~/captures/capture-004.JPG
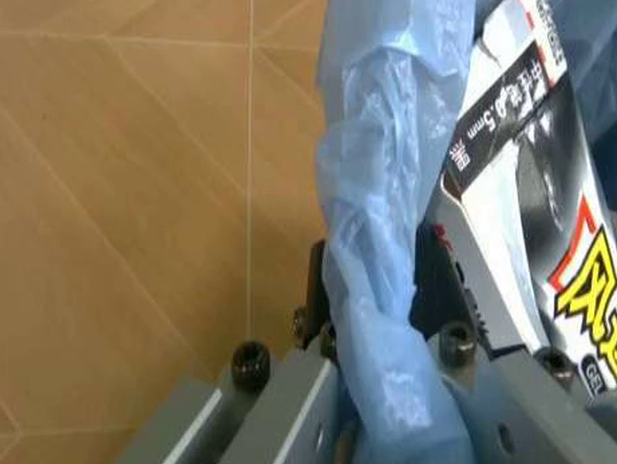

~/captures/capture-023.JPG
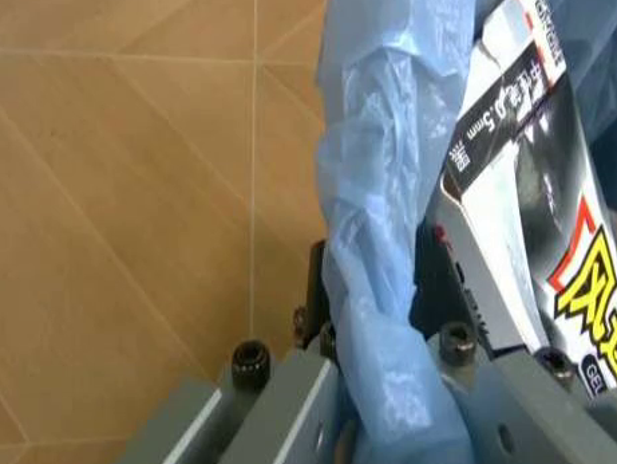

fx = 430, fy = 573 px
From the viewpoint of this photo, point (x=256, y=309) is 48.8 centimetres away.
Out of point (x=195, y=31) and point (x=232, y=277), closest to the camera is point (x=232, y=277).
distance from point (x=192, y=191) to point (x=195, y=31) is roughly 22.4 centimetres
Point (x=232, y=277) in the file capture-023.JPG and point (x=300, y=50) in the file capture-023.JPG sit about 30.6 centimetres from each other.
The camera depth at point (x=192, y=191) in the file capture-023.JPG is 54.5 centimetres.
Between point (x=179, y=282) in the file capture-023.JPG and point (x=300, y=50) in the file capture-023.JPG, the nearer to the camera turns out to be point (x=179, y=282) in the file capture-023.JPG.
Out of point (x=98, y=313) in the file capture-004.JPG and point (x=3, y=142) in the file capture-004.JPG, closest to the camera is point (x=98, y=313) in the file capture-004.JPG.
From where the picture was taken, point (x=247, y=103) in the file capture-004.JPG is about 59.3 centimetres away.
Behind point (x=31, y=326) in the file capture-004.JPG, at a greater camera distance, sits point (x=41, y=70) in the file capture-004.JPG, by 13.1 centimetres.
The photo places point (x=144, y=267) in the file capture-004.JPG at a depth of 48.7 centimetres.
